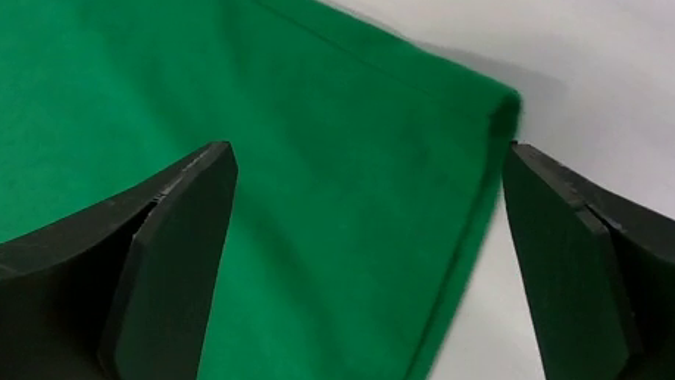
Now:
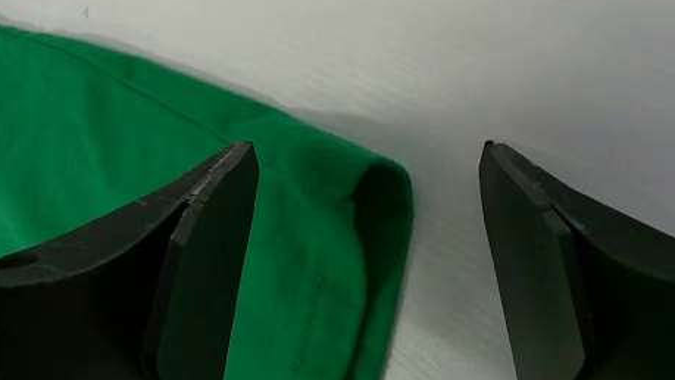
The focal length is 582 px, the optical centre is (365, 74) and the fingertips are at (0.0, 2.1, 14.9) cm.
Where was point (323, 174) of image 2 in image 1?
[461, 96]
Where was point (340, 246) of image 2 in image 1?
[462, 152]
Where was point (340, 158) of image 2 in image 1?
[478, 86]
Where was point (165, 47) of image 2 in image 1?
out of view
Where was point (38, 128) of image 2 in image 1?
[160, 29]
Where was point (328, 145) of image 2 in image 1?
[465, 74]
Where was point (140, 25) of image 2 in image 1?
out of view
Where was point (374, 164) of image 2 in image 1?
[508, 93]
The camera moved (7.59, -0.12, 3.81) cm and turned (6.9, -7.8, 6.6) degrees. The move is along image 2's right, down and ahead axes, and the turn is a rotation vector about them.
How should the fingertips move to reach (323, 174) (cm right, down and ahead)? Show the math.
In image 1: (461, 96)
Lens distortion: small
Corrected for the turn = (461, 96) rotated by (-6.9, 7.8, -6.6) degrees = (552, 152)
Disparity in x = 552 − 323 = 229 px
Pixels from centre = 552 − 365 = 187 px
Depth = (focal length × move right − pixels from centre × move ahead) / disparity = (582 × 7.59 − 187 × 3.81) / 229 = (4417.38 − 712.47) / 229 = 3704.91 / 229 = 16.2 cm
Right of the camera = (x − centre x) × depth / focal length = (323 − 365) × 16.2 / 582 = -1.2 cm
Down from the camera = (y − centre y) × depth / focal length = (174 − 74) × 16.2 / 582 = 2.8 cm
From the fingertips = (right, down, depth) − fingertips = (-1.2, 2.8, 16.2) − (0.0, 2.1, 14.9) = (-1.2, 0.7, 1.3) cm
Would the fingertips close on that exact spot? maybe
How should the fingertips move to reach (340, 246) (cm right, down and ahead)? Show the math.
In image 1: (462, 152)
Lens distortion: small
Corrected for the turn = (462, 152) rotated by (-6.9, 7.8, -6.6) degrees = (562, 212)
Disparity in x = 562 − 340 = 222 px
Pixels from centre = 562 − 365 = 197 px
Depth = (focal length × move right − pixels from centre × move ahead) / disparity = (582 × 7.59 − 197 × 3.81) / 222 = (4417.38 − 750.57) / 222 = 3666.81 / 222 = 16.5 cm
Right of the camera = (x − centre x) × depth / focal length = (340 − 365) × 16.5 / 582 = -0.7 cm
Down from the camera = (y − centre y) × depth / focal length = (246 − 74) × 16.5 / 582 = 4.9 cm
From the fingertips = (right, down, depth) − fingertips = (-0.7, 4.9, 16.5) − (0.0, 2.1, 14.9) = (-0.7, 2.8, 1.6) cm
Would the fingertips close on that exact spot? no
